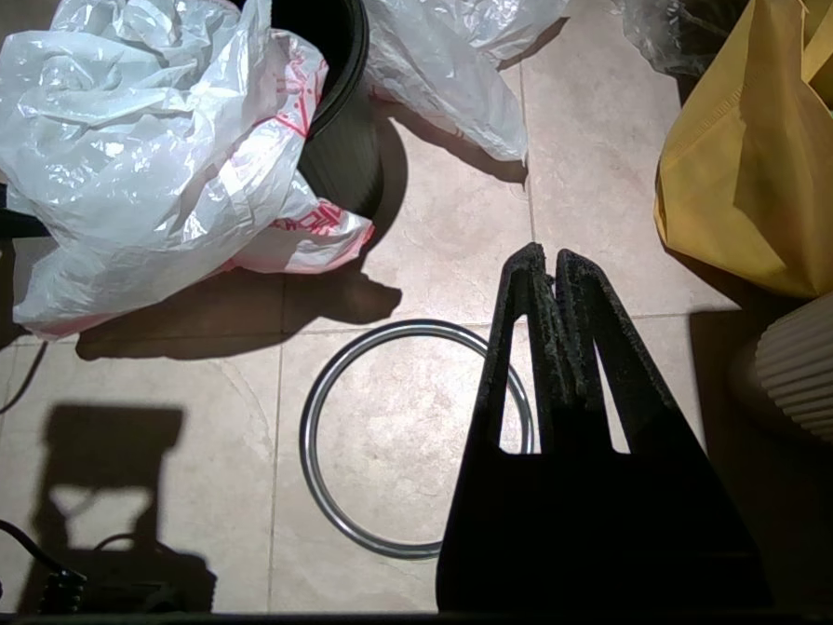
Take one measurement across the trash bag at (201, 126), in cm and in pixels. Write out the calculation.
Actual size ≈ 22.3 cm
Endpoints: (7, 175), (320, 97)
Size in pixels = sqrt((320 - 7)^2 + (175 - 97)^2) = 323 px
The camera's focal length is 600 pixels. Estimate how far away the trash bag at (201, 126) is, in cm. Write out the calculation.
Distance = focal length * actual size / size in pixels = 600 * 22.3 / 323 = 41.4 cm
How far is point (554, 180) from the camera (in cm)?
77.1
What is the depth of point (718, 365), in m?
0.706
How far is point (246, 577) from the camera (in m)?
0.622
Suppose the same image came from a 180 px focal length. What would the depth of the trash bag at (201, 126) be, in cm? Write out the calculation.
Distance = focal length * actual size / size in pixels = 180 * 22.3 / 323 = 12.4 cm
